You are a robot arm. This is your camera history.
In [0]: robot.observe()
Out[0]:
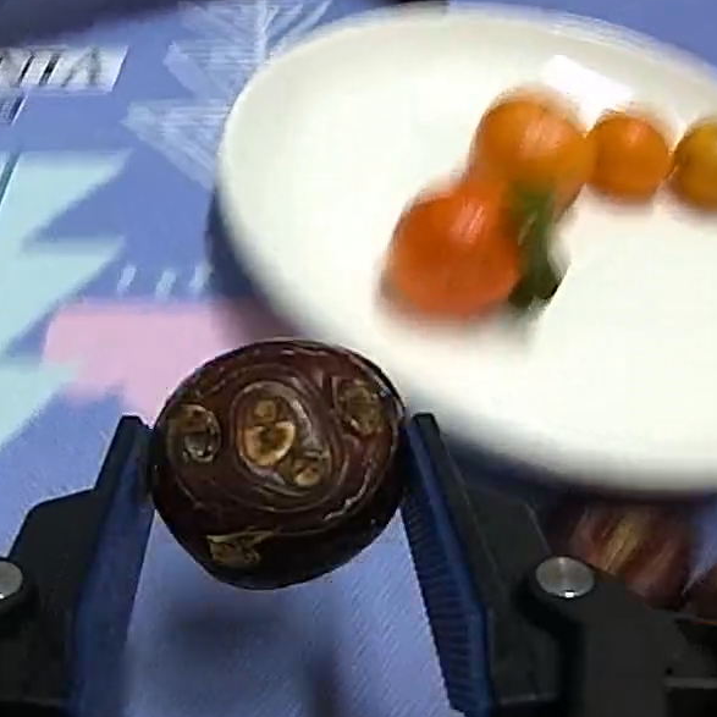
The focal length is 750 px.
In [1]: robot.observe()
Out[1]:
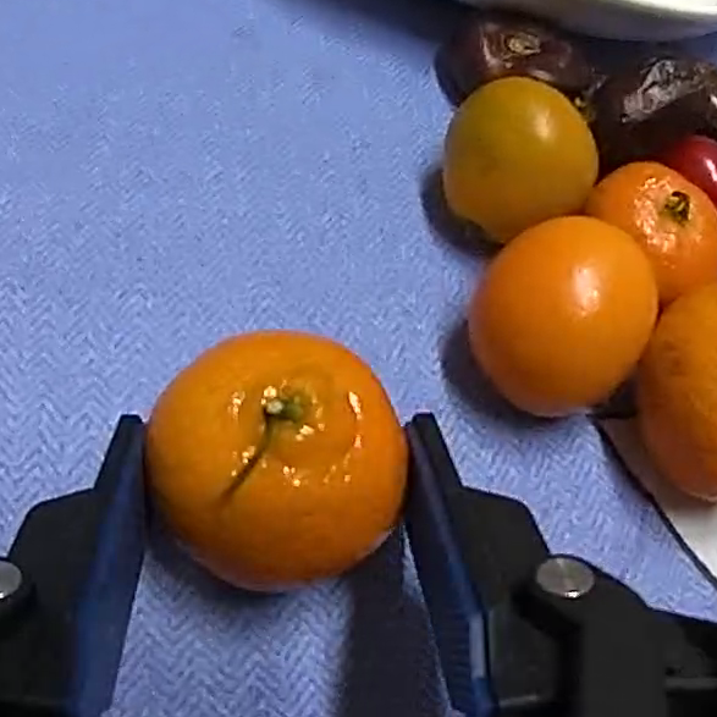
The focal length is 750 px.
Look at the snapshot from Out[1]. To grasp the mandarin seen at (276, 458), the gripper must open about 3.8 centimetres.
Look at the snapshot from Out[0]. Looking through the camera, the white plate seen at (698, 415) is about 20.1 centimetres away.
